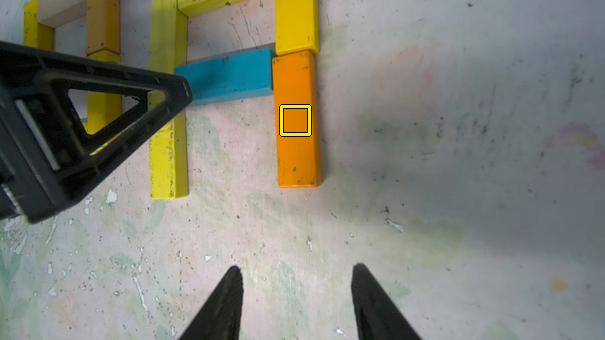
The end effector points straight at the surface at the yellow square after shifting 0.2 centimeters right and 3.0 centimeters up.
